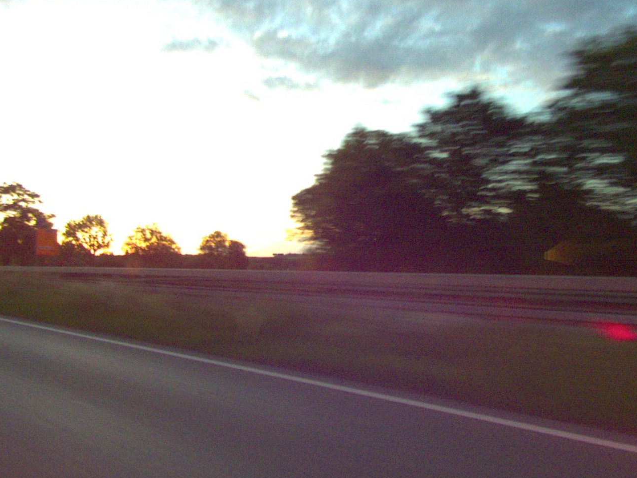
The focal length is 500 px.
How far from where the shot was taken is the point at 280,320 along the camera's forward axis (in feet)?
29.3

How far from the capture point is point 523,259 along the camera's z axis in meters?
20.5

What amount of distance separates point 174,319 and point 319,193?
2049 centimetres

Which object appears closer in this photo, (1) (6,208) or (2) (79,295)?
(2) (79,295)

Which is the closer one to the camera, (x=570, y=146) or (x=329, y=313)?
(x=329, y=313)

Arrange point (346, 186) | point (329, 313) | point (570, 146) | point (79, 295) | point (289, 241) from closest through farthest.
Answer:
point (329, 313) → point (79, 295) → point (570, 146) → point (346, 186) → point (289, 241)

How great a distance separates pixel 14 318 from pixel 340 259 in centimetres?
1549

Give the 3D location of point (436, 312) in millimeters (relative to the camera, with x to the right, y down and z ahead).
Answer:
(1936, 1179, 8352)

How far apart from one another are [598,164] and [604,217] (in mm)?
1818

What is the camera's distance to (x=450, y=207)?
24018 mm

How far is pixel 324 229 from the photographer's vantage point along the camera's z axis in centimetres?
2603

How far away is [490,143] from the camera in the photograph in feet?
69.9

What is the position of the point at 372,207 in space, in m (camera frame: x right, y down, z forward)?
(2.34, -1.34, 22.18)

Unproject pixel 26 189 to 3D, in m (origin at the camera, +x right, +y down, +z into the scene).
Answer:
(-32.65, -5.32, 54.35)

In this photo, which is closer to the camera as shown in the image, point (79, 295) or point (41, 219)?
point (79, 295)

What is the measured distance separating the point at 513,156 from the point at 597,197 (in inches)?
153

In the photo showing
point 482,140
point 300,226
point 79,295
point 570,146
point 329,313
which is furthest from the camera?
point 300,226

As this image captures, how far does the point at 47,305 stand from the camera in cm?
1282

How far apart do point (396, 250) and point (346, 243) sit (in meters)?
2.78

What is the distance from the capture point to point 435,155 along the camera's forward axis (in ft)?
71.8

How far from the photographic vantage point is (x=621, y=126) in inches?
663

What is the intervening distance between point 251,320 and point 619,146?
14.9m

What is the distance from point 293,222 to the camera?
33.7m
